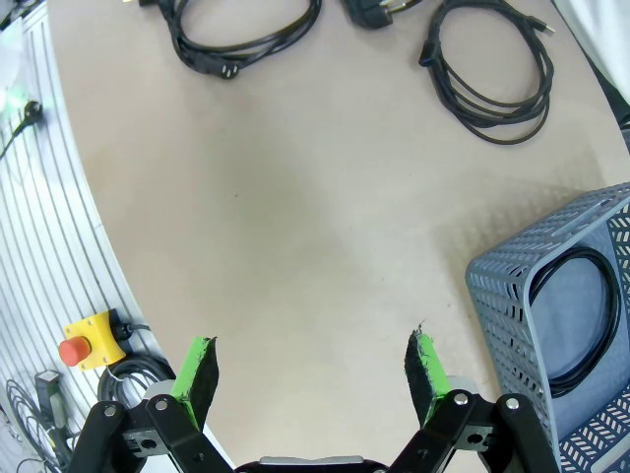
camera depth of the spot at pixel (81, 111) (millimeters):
319
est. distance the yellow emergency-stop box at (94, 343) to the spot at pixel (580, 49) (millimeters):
761
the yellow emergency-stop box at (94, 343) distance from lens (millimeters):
423
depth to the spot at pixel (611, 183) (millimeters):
314
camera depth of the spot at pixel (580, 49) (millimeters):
306
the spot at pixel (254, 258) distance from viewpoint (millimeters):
325
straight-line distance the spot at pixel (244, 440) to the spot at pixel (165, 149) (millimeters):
311
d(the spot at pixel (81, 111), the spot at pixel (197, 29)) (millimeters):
159
